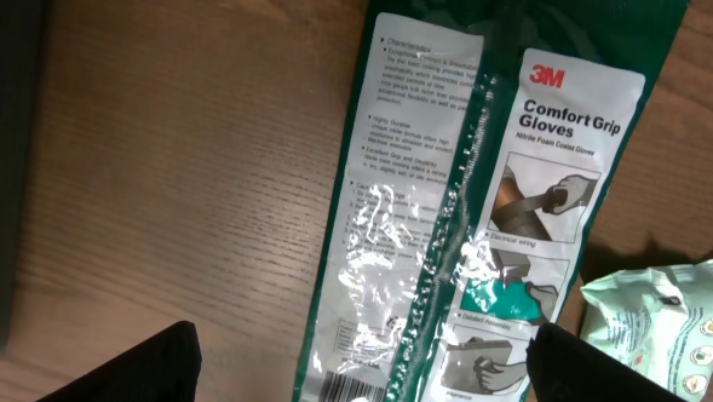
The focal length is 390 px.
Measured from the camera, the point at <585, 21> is 17.4 cm away.
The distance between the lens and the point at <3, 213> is 20.6 cm.
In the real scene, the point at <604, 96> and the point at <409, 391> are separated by 18.2 cm, point to point.
